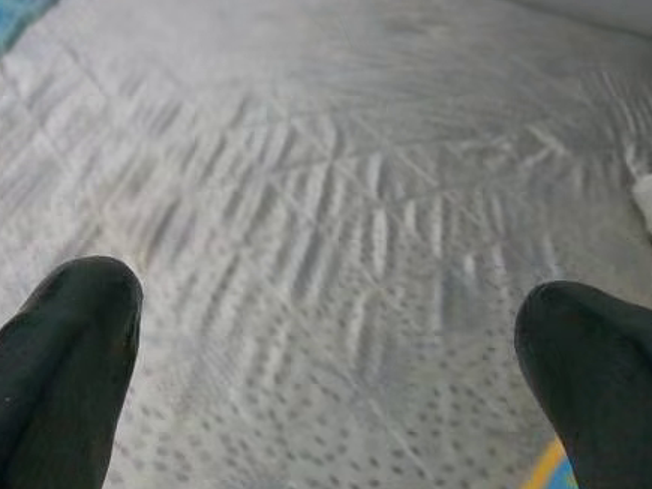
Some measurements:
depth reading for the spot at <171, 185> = 0.667 metres
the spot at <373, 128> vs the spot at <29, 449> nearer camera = The spot at <29, 449>
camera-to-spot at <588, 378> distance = 0.085 metres
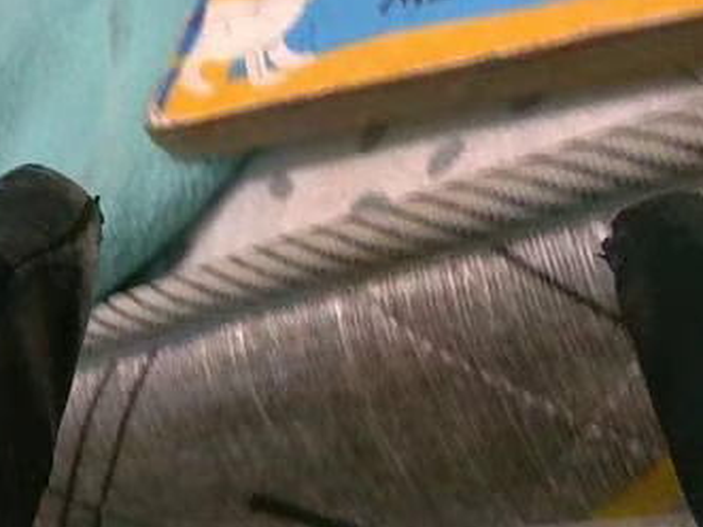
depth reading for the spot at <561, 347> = 0.136 metres
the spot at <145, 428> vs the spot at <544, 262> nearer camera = The spot at <544, 262>
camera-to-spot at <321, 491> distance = 0.174 metres
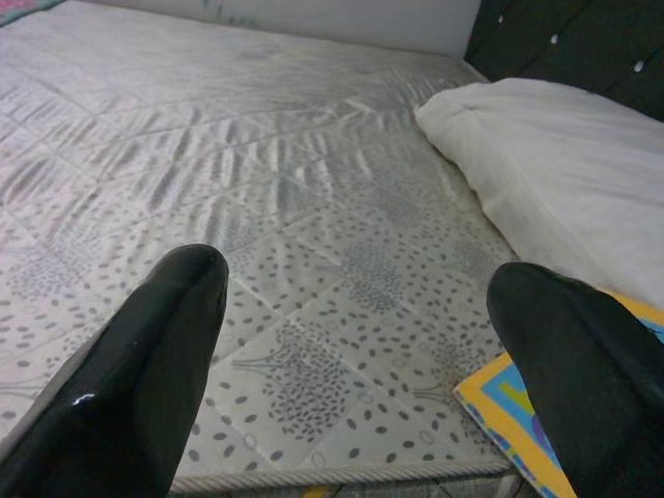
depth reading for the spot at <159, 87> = 0.803 metres
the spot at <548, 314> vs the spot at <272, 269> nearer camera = The spot at <548, 314>
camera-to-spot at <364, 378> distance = 0.353 metres
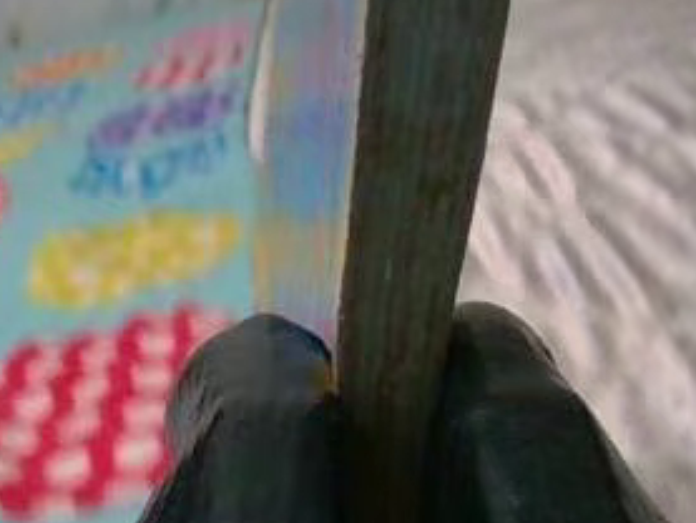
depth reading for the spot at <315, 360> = 0.084 metres
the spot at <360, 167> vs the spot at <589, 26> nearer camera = The spot at <360, 167>
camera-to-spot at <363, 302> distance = 0.078 metres
